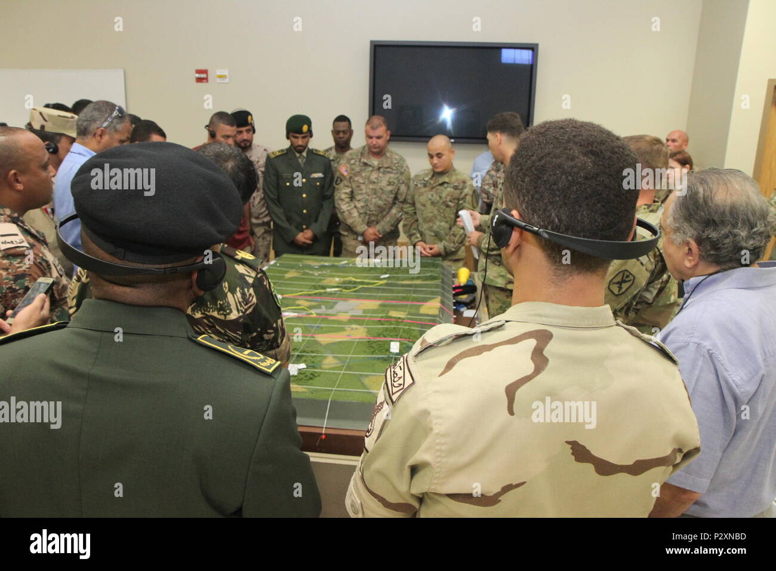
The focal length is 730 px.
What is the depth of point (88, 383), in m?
1.069
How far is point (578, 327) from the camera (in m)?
1.050
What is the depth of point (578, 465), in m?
1.038
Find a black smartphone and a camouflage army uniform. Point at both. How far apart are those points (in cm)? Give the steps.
Black smartphone: pixel (31, 295), depth ≈ 165.9 cm
Camouflage army uniform: pixel (525, 423), depth ≈ 101.7 cm
Gap across the image ≈ 101.5 cm
Depth gap = 165.9 - 101.7 = 64.2 cm
Total distance = sqrt(gap across the image^2 + depth gap^2) = sqrt(101.5^2 + 64.2^2) = 120.1 cm
